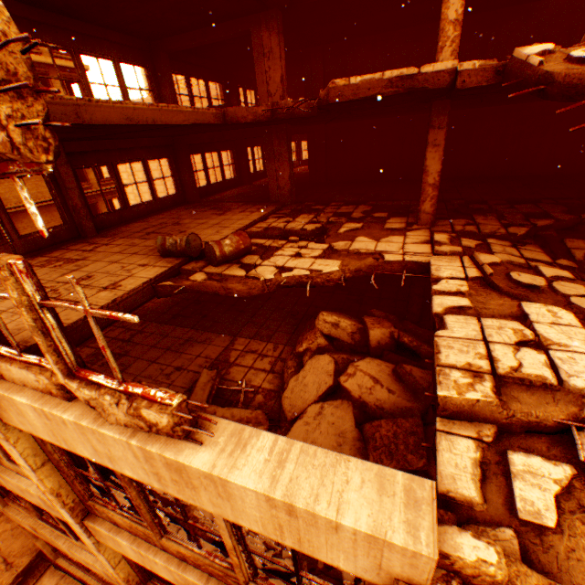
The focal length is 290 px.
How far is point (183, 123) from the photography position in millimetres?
6176

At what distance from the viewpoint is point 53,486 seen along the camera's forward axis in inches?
168

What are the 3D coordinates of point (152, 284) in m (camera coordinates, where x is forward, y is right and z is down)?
(5.84, -2.80, -0.16)

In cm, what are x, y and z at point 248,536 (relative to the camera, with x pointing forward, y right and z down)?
(440, -67, 366)

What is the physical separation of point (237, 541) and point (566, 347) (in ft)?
13.7

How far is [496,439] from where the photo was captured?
2715 mm

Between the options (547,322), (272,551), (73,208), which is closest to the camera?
(547,322)

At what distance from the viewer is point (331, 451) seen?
2.25 m

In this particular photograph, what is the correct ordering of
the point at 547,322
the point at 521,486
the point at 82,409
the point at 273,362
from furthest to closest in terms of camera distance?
1. the point at 273,362
2. the point at 547,322
3. the point at 82,409
4. the point at 521,486

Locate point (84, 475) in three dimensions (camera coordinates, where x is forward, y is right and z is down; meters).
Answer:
(4.43, -3.15, 2.78)

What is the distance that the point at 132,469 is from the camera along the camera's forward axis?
9.10 ft

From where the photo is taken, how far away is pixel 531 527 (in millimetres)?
2199

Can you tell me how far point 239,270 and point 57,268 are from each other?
445 cm

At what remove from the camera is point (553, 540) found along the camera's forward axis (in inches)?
83.8

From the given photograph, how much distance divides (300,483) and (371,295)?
898 cm

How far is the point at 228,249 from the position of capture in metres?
6.19

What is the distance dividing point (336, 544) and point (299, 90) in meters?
27.0

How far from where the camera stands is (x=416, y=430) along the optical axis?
14.4 feet

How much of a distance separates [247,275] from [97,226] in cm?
685

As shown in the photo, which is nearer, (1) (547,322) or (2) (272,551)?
(1) (547,322)

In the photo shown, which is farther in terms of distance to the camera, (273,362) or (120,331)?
(120,331)

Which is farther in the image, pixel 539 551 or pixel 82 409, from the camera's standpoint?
pixel 82 409

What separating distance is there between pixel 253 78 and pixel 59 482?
65.3 ft
